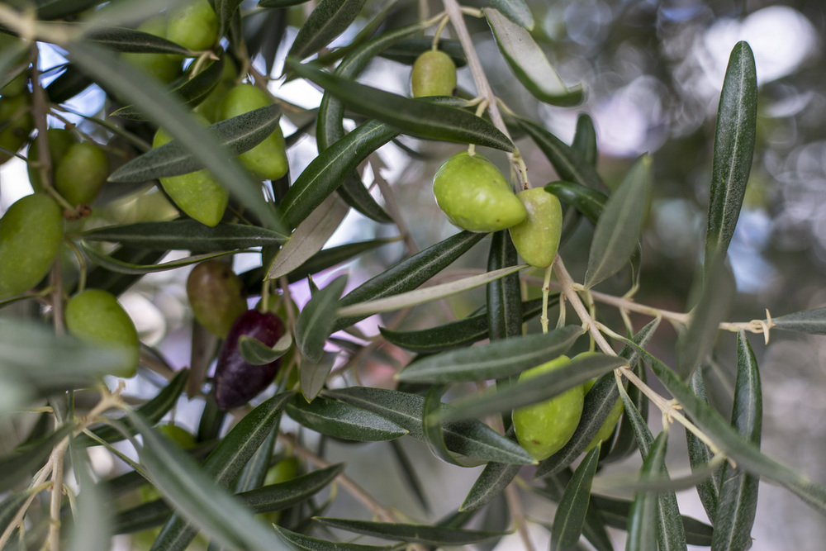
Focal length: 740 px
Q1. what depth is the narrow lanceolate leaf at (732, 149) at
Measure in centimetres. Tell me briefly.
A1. The narrow lanceolate leaf at (732, 149) lies at roughly 15.5 cm from the camera.

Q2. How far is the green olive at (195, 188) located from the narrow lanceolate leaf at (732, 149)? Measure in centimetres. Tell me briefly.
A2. The green olive at (195, 188) and the narrow lanceolate leaf at (732, 149) are 11.2 cm apart.

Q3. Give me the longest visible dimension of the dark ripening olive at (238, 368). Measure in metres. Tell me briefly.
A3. Lengthwise, the dark ripening olive at (238, 368) comes in at around 0.024 m.

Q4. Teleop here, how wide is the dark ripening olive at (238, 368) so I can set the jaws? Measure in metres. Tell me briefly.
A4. The dark ripening olive at (238, 368) measures 0.014 m across.

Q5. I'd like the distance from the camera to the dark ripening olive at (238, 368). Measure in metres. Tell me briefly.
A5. The range from the camera to the dark ripening olive at (238, 368) is 0.166 m.

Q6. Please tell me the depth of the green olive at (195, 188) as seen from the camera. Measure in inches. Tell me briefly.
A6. Relative to the camera, the green olive at (195, 188) sits at a depth of 5.9 in.

